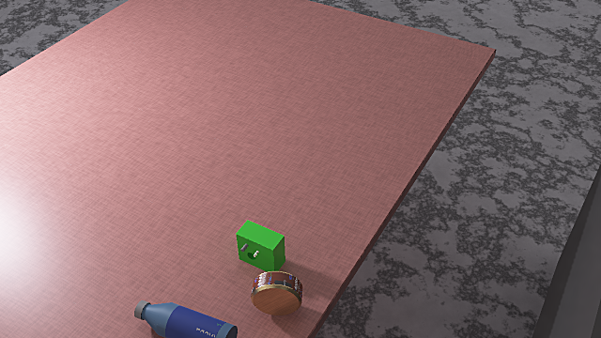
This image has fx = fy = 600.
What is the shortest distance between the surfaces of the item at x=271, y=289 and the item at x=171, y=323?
Roughly 50 millimeters.

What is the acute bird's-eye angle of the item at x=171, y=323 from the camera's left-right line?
Roughly 23°.

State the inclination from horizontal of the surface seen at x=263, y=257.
Roughly 90°.

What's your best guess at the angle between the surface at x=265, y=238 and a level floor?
Roughly 0°.

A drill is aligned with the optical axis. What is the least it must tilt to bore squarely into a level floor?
Roughly 48°.

